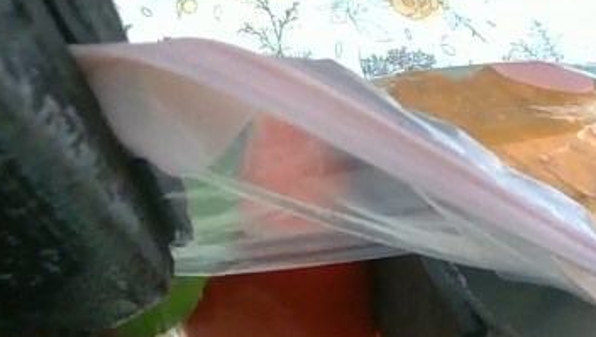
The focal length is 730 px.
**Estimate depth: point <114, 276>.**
It's 2.6 inches away.

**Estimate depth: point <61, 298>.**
It's 2.7 inches away.

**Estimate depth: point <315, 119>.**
It's 2.2 inches away.

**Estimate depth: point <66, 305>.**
It's 2.8 inches away.

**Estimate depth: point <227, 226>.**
It's 2.9 inches away.

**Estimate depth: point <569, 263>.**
It's 2.8 inches away.

